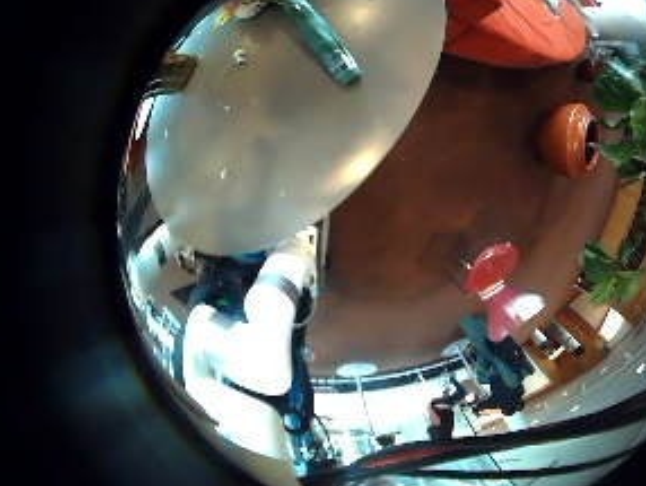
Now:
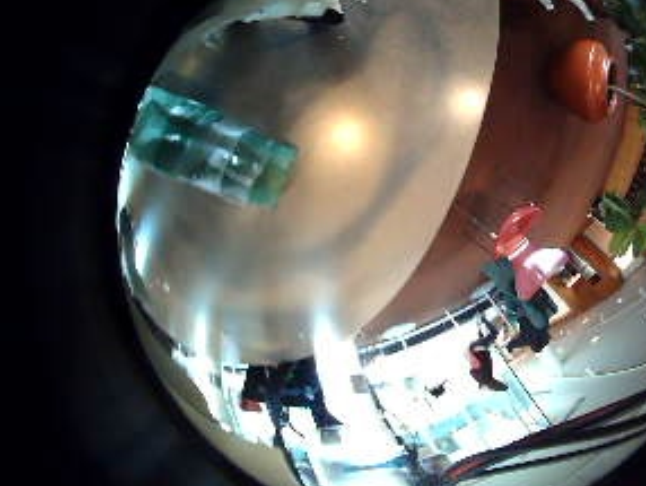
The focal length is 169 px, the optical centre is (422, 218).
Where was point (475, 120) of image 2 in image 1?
[419, 90]
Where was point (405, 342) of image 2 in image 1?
[361, 385]
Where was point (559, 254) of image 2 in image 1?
[537, 302]
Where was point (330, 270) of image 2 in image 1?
[340, 130]
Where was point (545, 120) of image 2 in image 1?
[530, 178]
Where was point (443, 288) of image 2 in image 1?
[414, 332]
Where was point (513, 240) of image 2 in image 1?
[489, 282]
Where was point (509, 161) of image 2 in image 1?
[493, 209]
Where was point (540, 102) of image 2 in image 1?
[527, 161]
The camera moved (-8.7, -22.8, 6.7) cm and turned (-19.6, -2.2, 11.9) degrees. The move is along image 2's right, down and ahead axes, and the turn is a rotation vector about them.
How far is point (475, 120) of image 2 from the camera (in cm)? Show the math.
Match in image 1: (419, 90)
Lens distortion: too large to triangulate
Depth ≈ 9.9 cm
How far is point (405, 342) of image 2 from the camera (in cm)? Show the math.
Match in image 1: (361, 385)
Lens distortion: too large to triangulate
Depth ≈ 278.6 cm
